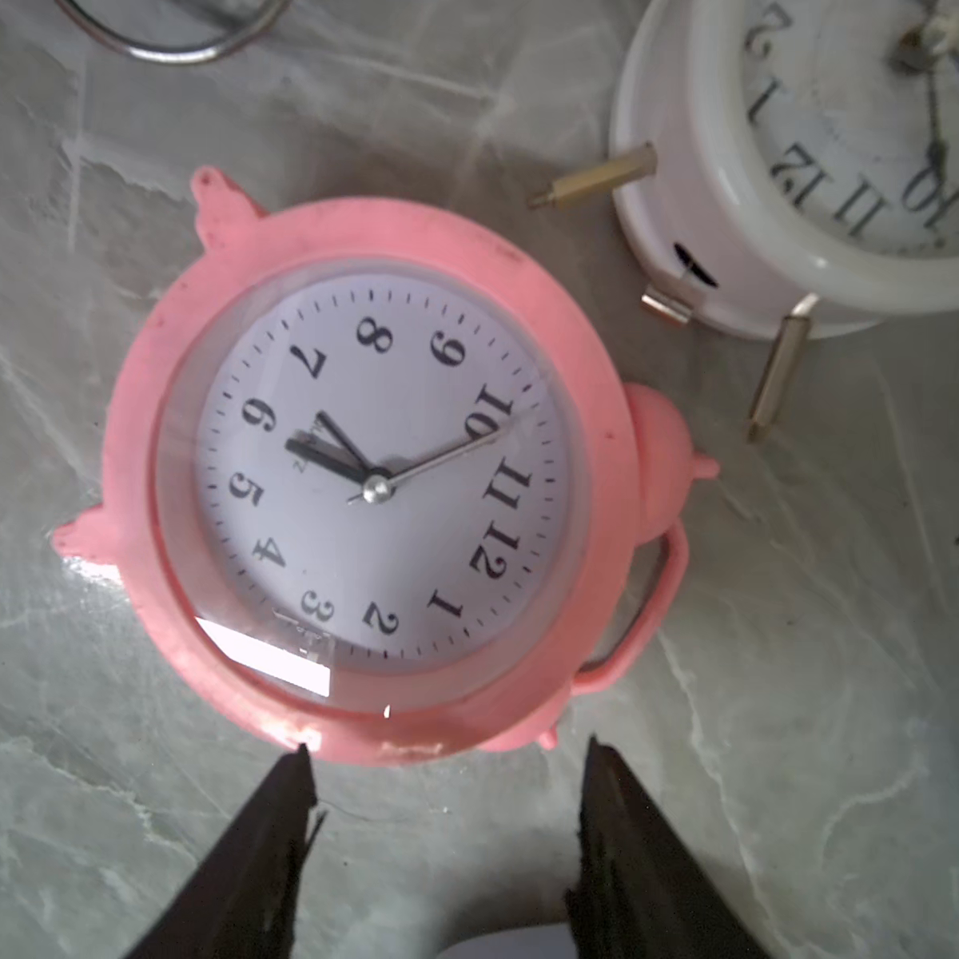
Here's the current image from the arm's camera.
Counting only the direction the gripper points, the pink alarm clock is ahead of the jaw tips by 4 cm.
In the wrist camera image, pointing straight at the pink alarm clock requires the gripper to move up.
